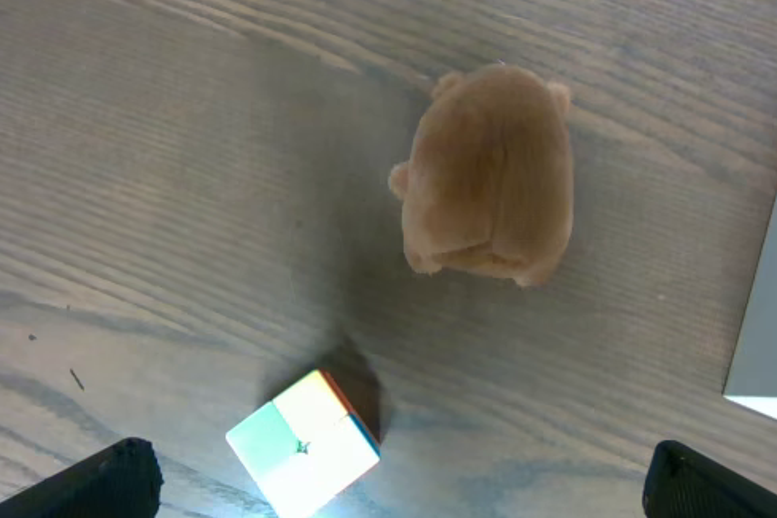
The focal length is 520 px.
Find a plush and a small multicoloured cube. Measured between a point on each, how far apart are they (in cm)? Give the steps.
Plush: at (480, 183), depth: about 22.7 cm
Small multicoloured cube: at (304, 444), depth: about 22.4 cm
Offset across the image: about 13.7 cm
Depth offset = 22.7 - 22.4 = 0.3 cm
Straight-line distance = sqrt(offset across the image^2 + depth offset^2) = sqrt(13.7^2 + 0.3^2) = 13.7 cm
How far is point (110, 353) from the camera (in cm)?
28.0
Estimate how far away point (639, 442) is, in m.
0.280
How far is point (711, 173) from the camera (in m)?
0.313
